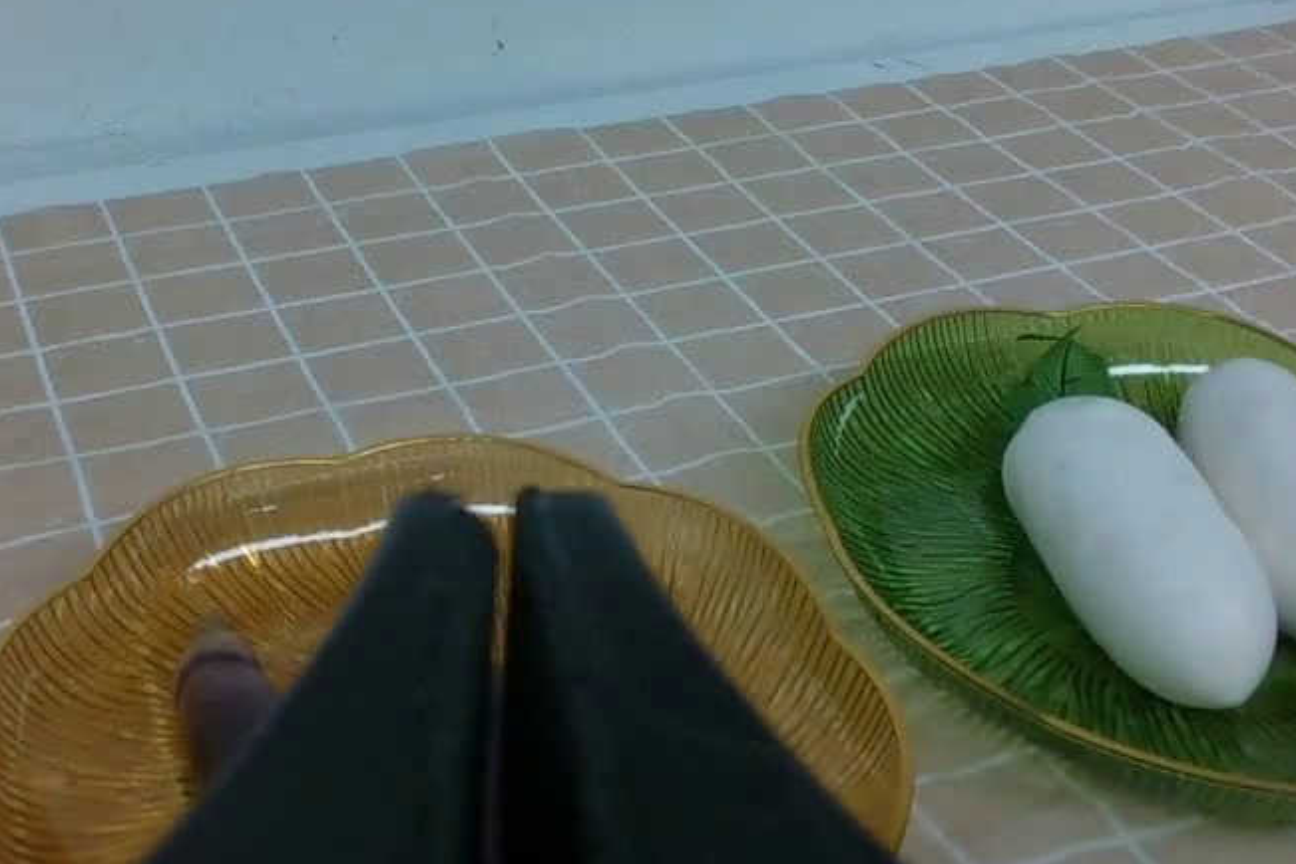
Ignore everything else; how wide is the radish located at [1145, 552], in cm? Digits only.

5.7

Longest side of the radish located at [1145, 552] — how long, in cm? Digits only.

11.3

